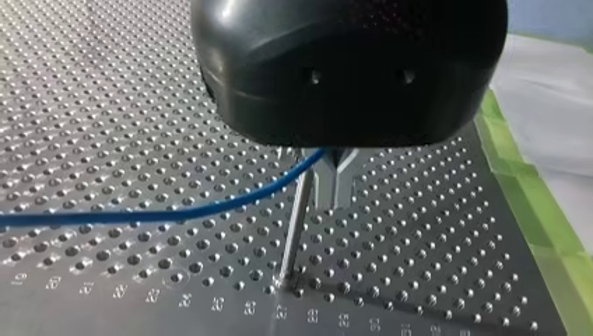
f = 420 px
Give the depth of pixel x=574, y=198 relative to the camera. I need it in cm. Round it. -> 41 cm
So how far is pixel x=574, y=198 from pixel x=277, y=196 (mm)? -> 286 mm
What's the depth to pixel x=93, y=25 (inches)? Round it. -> 21 in
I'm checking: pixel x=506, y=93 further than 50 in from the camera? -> no
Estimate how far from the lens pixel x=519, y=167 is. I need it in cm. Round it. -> 43 cm
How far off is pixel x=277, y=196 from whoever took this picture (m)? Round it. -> 0.35 m
